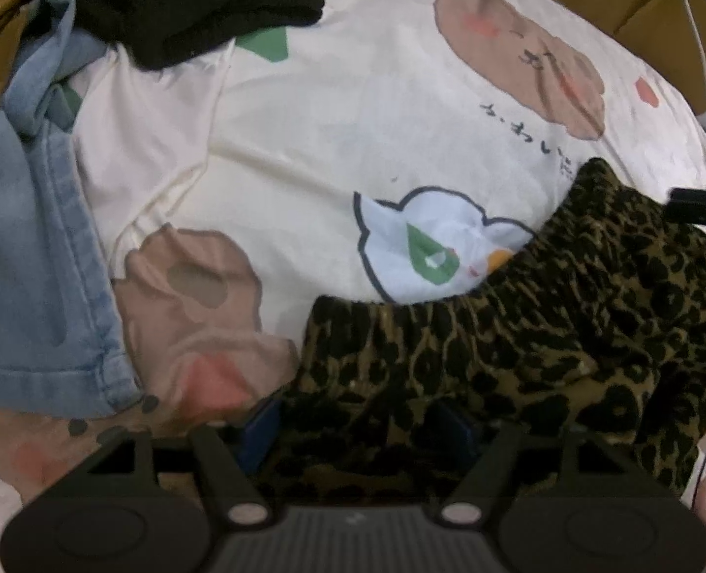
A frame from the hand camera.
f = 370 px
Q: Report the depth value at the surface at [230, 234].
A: ~18.8 centimeters
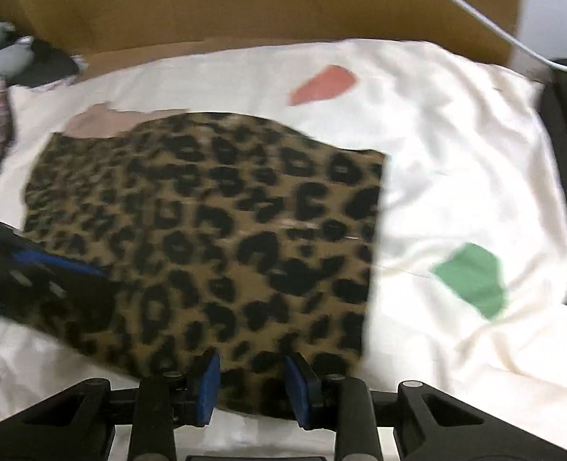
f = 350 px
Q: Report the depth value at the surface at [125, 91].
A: ~41.5 centimeters
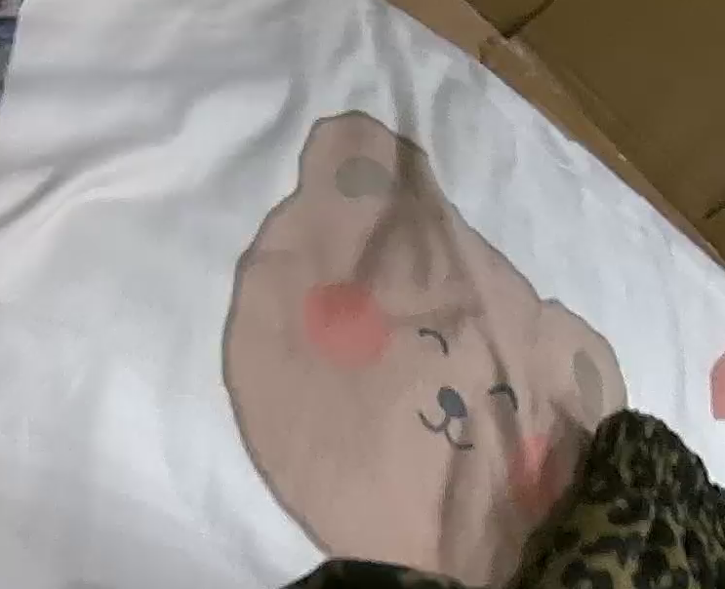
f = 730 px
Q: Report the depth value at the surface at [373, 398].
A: ~28.6 centimeters
